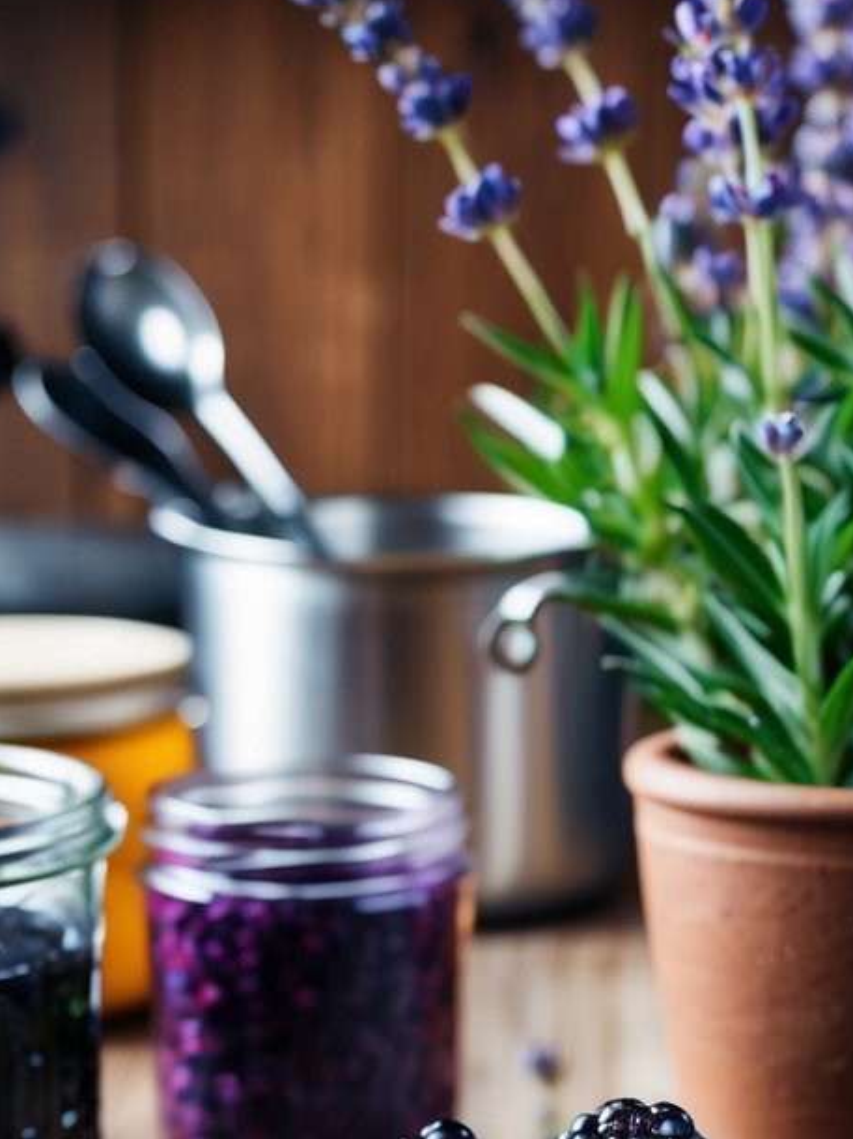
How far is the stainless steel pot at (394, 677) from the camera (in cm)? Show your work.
Opposite edges: (193, 680), (621, 683)
Real size parallel to the image plane ≈ 22.2 cm
Size in the image = √((621 - 193)² + (683 - 680)²) = 428 px
Focal length ≈ 2610 px
Depth = focal length × real size / size in the image = 2610 × 22.2 / 428 = 135.4 cm
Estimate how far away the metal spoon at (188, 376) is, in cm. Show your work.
Opposite edges: (74, 299), (327, 552)
Real size parallel to the image plane ≈ 20.5 cm
Size in the image = √((327 - 74)² + (552 - 299)²) = 358 px
Depth = focal length × real size / size in the image = 2610 × 20.5 / 358 = 149.5 cm
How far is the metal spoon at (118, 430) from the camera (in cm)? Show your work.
Opposite edges: (12, 378), (225, 516)
Real size parallel to the image plane ≈ 13.5 cm
Size in the image = √((225 - 12)² + (516 - 378)²) = 254 px
Depth = focal length × real size / size in the image = 2610 × 13.5 / 254 = 138.7 cm
